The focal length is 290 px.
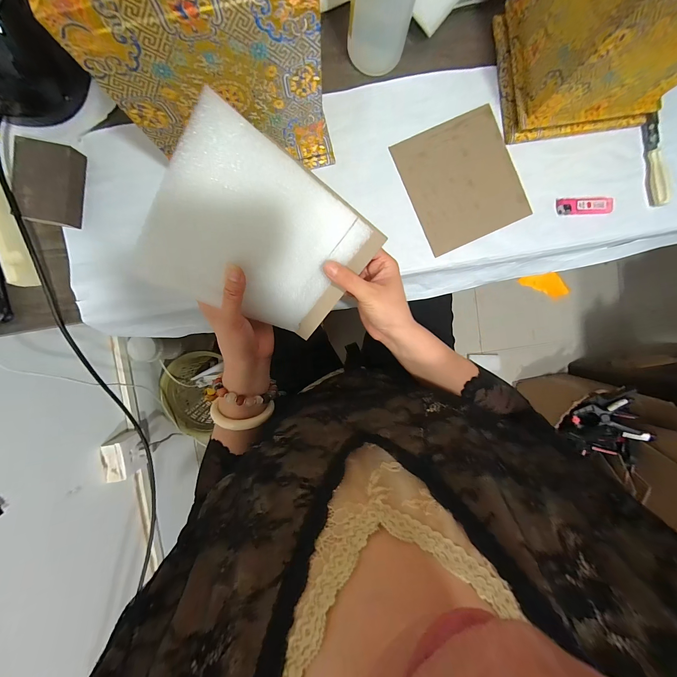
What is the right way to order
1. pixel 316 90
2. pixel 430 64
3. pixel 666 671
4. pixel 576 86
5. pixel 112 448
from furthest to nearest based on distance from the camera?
pixel 112 448, pixel 430 64, pixel 576 86, pixel 316 90, pixel 666 671

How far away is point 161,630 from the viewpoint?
0.603 ft

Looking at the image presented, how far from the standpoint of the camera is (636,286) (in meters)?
1.23

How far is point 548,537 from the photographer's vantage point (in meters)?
0.19

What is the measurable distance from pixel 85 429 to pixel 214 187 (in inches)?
25.37

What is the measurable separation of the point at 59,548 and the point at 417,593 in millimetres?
706

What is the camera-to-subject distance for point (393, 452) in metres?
0.25

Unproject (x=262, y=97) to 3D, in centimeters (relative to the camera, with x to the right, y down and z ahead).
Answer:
(-7.4, -23.3, 27.7)

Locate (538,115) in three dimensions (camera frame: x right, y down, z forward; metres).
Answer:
(0.258, -0.287, 0.369)

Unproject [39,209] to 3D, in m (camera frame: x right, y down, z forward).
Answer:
(-0.385, -0.166, 0.368)

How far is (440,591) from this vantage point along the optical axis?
16.5 centimetres

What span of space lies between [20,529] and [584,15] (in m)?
1.01

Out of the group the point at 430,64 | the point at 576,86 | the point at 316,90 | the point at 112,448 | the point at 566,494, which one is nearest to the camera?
the point at 566,494

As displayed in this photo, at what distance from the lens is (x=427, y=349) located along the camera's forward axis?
348mm

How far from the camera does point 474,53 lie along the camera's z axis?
401mm

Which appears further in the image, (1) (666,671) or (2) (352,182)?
(2) (352,182)

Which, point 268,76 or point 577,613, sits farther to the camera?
point 268,76

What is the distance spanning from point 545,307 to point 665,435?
54.8 cm

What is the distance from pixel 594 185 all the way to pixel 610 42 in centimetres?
19.2

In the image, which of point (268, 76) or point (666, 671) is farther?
point (268, 76)

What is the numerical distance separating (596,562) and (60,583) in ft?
2.65

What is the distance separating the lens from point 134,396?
753 millimetres

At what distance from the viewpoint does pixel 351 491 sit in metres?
0.22
